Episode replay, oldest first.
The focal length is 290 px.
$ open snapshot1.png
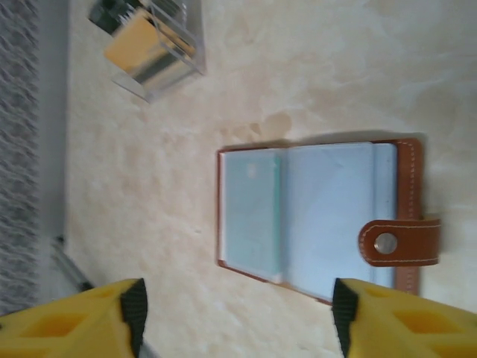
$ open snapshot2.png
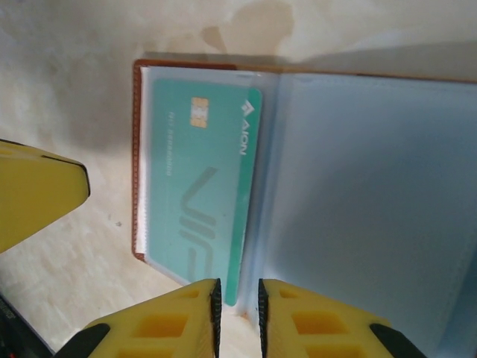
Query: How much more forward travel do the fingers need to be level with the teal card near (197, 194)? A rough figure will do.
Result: 37 millimeters
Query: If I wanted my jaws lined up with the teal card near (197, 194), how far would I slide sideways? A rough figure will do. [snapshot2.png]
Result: Left: 17 millimeters
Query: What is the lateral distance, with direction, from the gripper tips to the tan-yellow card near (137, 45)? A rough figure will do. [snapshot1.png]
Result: Left: 97 millimeters
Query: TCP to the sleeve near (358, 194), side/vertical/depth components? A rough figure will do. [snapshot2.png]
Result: Right: 34 millimeters, up: 33 millimeters, forward: 6 millimeters
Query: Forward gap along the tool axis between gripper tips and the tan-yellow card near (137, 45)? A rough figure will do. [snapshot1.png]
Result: 241 millimeters
